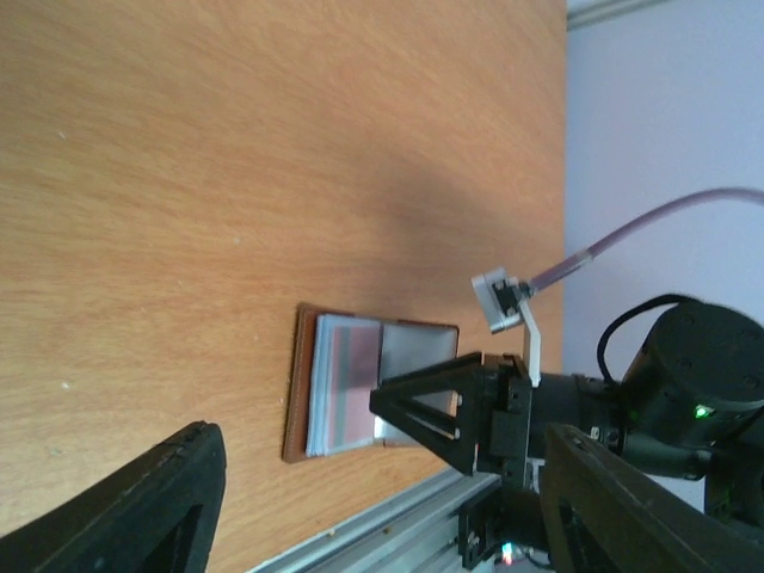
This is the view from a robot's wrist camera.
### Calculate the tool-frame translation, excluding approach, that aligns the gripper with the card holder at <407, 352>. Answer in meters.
Right by 0.019 meters and down by 0.147 meters.

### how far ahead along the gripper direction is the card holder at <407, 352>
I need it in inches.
9.8 inches.

